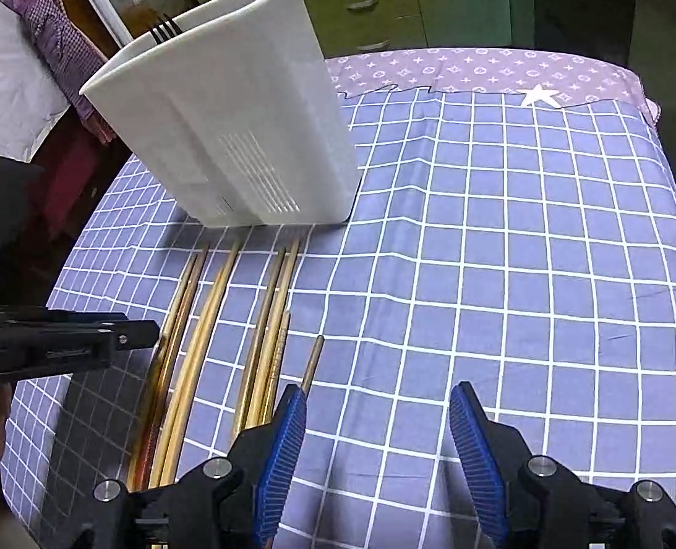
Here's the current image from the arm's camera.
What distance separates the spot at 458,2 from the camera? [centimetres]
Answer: approximately 127.0 centimetres
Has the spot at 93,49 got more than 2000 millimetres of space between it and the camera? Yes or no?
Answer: no
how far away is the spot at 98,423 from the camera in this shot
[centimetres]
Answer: approximately 24.0 centimetres
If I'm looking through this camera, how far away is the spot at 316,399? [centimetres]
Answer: approximately 19.9 centimetres
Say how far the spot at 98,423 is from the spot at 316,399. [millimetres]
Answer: approximately 190 millimetres
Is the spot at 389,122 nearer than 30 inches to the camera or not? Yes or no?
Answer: yes
